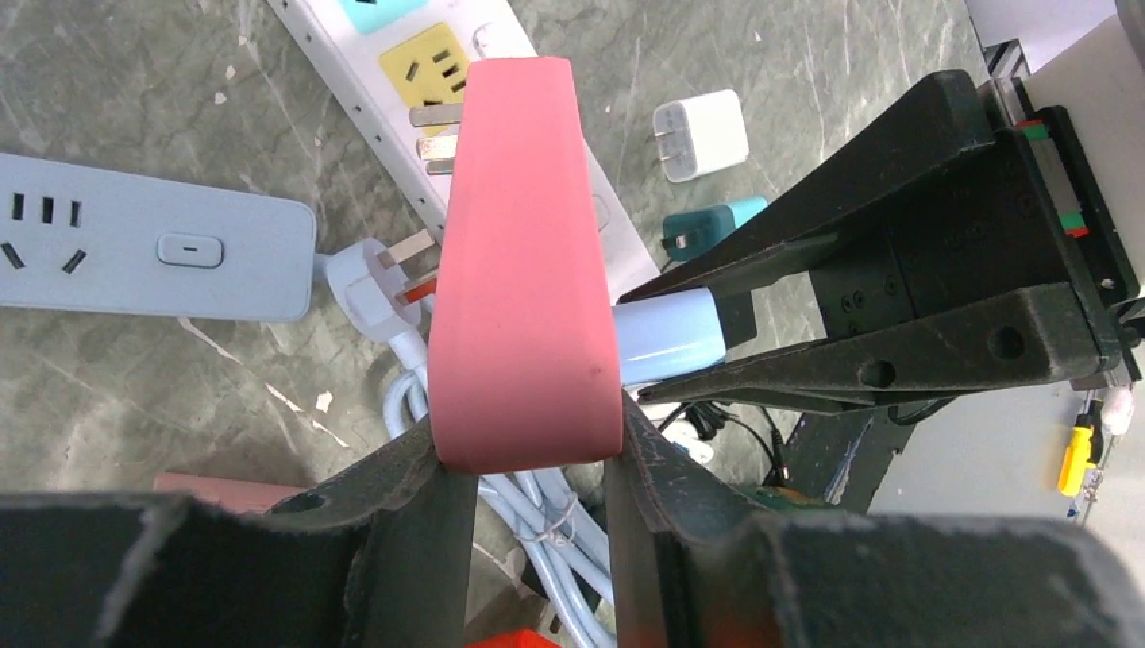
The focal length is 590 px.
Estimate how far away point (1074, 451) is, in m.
0.682
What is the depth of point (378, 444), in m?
0.252
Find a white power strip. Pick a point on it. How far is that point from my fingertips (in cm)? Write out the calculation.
Where the fingertips would meet: pixel (547, 396), depth ≈ 14.9 cm
White power strip: pixel (120, 243), depth ≈ 17.9 cm
Ahead = object depth − fingertip depth = 17.9 − 14.9 = 3.0 cm
Right of the fingertips ≈ -13.4 cm
Down from the fingertips ≈ -4.4 cm
Straight-line distance = √(ahead² + right² + down²) = √(3.0² + (-13.4)² + (-4.4)²) = 14.4 cm
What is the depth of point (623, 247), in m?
0.282
